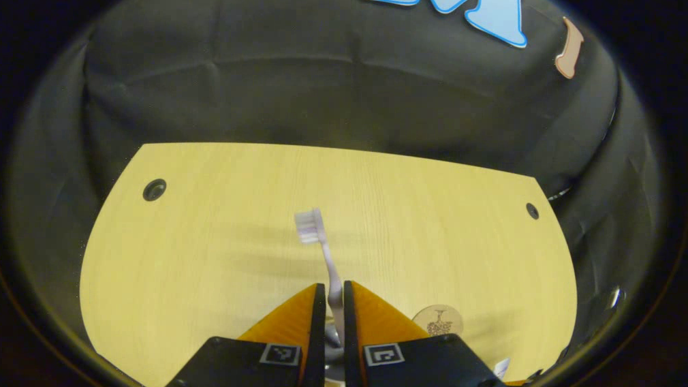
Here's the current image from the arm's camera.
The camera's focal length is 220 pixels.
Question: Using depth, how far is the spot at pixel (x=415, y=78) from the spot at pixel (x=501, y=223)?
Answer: 40.6 centimeters

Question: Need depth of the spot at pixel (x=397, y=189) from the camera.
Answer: 41.3 centimeters

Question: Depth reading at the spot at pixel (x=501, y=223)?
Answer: 40.1 centimeters

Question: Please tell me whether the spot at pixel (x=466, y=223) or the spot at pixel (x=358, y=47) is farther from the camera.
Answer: The spot at pixel (x=466, y=223)

